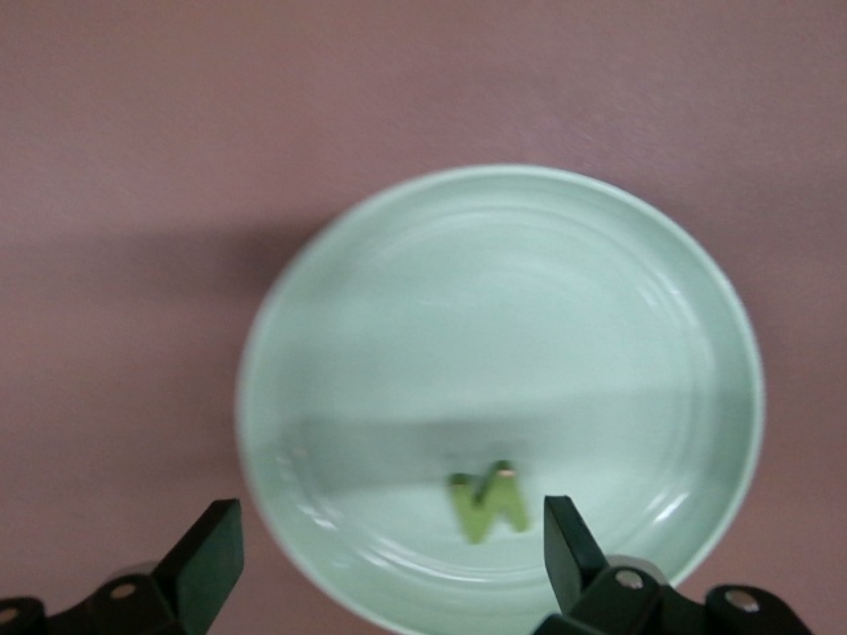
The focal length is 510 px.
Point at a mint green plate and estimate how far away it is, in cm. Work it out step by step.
Pixel: (490, 314)
Edges: (248, 478), (744, 316)
Apparent span = √((744 − 248)² + (478 − 316)²) = 522 px
Real span ≈ 19.6 cm
Distance from the camera = focal length × real span ÷ apparent span = 510 × 19.6 ÷ 522 = 19.1 cm
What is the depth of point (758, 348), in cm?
21.2
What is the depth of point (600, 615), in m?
0.092
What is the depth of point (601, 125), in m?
0.196
